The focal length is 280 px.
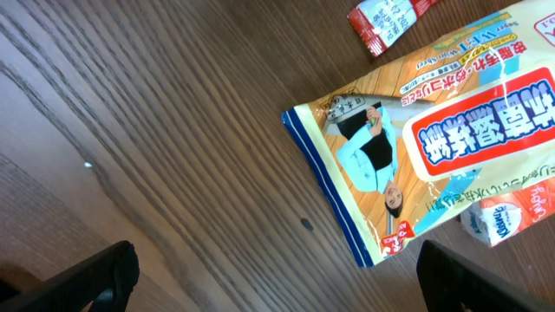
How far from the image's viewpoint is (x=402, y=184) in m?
0.197

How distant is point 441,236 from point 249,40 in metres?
0.229

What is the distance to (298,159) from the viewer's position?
0.211m

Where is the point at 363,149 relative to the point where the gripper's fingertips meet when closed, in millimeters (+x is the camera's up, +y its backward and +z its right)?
(39, -92, 58)

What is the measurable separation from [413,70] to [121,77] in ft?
0.619

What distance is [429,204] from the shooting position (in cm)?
19.8

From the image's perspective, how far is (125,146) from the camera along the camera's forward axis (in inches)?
7.66

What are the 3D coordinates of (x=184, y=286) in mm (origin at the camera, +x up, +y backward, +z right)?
(-109, -235, -79)

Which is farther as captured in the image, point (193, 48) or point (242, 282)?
point (242, 282)

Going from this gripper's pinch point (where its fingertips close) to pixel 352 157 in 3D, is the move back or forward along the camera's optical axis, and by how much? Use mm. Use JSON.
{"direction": "forward", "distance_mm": 91}

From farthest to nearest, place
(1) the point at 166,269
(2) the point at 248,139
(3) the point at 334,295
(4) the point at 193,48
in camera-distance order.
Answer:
1. (3) the point at 334,295
2. (1) the point at 166,269
3. (2) the point at 248,139
4. (4) the point at 193,48

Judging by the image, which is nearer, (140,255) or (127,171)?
(127,171)

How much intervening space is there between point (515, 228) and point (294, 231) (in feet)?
0.554

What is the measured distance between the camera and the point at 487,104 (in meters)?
0.176

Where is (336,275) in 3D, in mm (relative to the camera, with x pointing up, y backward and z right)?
(-105, -248, 52)

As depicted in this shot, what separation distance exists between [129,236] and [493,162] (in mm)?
262

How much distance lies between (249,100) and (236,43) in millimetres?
37

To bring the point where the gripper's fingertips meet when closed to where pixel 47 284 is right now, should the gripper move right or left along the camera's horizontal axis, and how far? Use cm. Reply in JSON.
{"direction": "left", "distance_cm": 5.3}

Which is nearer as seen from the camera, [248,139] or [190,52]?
[190,52]

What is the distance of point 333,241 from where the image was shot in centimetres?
23.7

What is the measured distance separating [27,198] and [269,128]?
7.06 inches

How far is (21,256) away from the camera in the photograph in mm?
211

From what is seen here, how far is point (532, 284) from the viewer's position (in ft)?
0.912

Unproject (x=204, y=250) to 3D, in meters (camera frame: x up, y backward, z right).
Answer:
(-0.075, -0.226, -0.060)

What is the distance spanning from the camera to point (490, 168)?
0.592ft

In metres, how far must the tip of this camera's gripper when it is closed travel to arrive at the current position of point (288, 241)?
0.142

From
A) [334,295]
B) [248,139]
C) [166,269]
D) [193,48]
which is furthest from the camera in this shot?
[334,295]
